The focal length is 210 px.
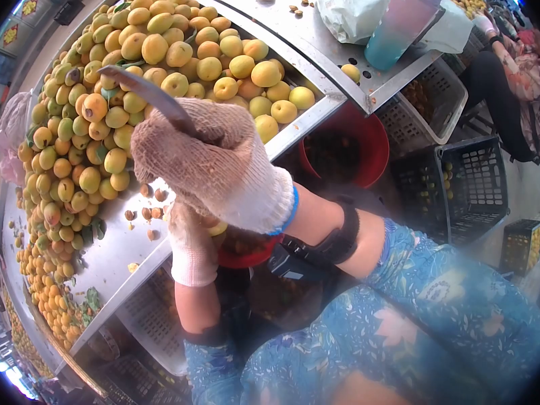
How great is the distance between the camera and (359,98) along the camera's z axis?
27.9cm

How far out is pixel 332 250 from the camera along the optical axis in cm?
18.6

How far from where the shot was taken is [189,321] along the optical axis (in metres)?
0.218

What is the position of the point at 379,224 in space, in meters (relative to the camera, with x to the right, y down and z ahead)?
(0.117, 0.024, 0.201)

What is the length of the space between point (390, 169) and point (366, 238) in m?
0.699

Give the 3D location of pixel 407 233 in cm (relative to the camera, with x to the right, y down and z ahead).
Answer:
(16.0, 3.6, 20.4)

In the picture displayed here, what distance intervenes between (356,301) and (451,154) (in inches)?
35.79

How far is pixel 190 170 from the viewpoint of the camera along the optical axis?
0.096 metres

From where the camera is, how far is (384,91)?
279mm

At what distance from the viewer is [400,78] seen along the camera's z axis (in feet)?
0.901

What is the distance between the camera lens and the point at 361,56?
327 mm

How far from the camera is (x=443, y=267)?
154 mm

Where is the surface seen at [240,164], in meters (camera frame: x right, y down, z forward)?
(-0.016, -0.021, 0.111)

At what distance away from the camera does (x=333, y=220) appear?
0.179 m
